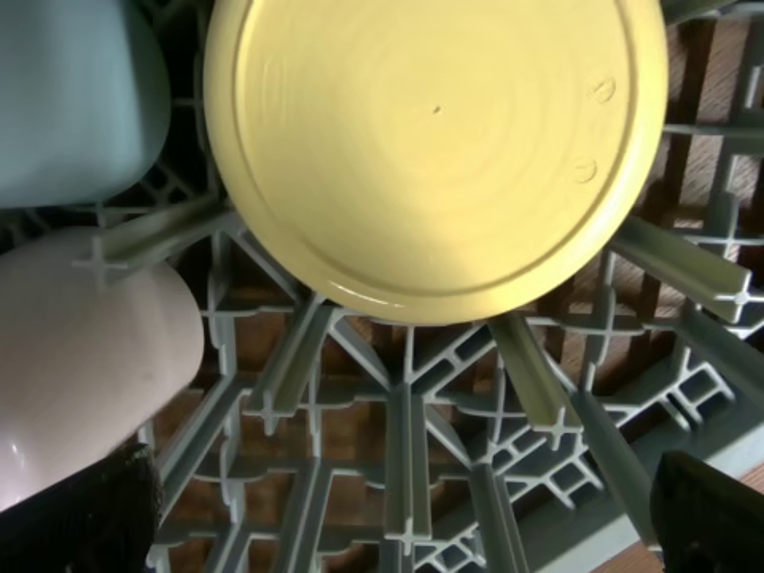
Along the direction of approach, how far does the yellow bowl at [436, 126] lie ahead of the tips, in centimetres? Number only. 4.0
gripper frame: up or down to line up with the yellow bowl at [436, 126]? up
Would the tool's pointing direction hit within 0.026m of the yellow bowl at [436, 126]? Nope
